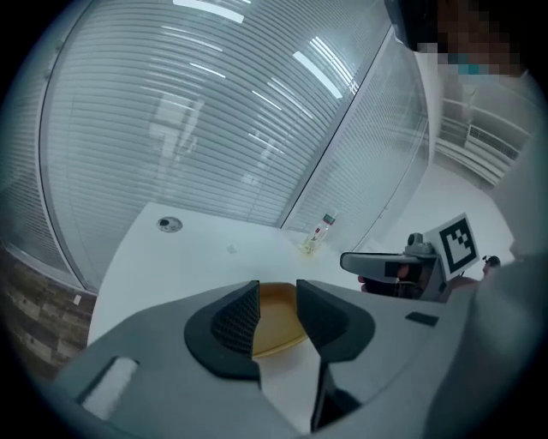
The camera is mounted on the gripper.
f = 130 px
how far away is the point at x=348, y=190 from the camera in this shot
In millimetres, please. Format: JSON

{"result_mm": 702}

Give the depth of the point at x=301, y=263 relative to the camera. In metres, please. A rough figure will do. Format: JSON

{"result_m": 0.44}

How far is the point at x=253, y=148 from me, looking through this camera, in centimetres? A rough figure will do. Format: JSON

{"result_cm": 39}

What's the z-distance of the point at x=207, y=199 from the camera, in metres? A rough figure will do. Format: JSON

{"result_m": 0.41}

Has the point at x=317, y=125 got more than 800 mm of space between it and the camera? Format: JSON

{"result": false}

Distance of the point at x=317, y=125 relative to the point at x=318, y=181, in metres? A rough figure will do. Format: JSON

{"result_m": 0.24}

